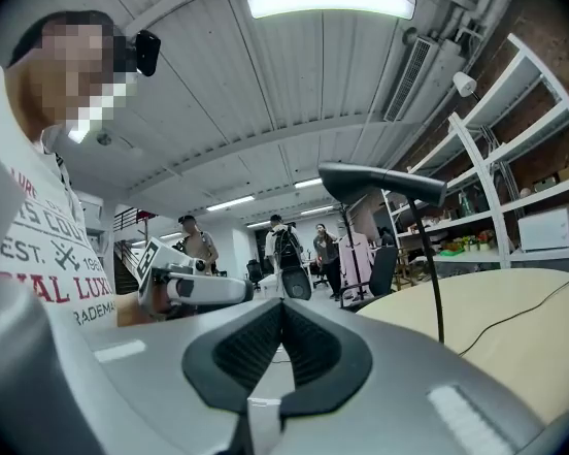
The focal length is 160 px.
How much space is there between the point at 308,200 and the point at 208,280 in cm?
491.7

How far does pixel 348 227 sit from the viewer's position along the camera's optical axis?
7.857 feet

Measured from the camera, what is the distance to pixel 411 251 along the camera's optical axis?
236.1 cm

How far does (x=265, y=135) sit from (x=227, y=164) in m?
1.003

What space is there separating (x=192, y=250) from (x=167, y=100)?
1840 millimetres

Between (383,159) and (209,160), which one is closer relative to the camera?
(209,160)

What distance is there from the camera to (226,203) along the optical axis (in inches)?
134.22

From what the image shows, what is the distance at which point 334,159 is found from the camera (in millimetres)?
3157

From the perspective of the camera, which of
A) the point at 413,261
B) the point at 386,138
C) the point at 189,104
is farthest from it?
the point at 386,138

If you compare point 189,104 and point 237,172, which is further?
point 237,172

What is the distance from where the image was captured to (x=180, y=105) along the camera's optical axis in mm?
1321

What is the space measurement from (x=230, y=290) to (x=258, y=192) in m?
4.154

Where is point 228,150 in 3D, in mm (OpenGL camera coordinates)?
(-851, 1170, -2136)

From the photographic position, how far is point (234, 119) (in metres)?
1.751

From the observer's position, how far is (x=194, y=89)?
1.186 meters

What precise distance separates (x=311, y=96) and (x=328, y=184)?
1969 millimetres

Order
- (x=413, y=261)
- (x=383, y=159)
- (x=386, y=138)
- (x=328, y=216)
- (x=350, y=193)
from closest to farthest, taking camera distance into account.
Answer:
(x=350, y=193), (x=413, y=261), (x=386, y=138), (x=383, y=159), (x=328, y=216)

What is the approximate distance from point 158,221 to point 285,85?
5.817m

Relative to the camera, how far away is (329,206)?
485.0cm

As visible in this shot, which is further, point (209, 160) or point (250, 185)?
point (250, 185)

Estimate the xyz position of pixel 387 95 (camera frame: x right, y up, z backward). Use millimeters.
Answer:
(1441, 1838, -1542)

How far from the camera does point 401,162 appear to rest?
2.712 metres

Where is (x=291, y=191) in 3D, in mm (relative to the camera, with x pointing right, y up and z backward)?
(177, 951, -4033)
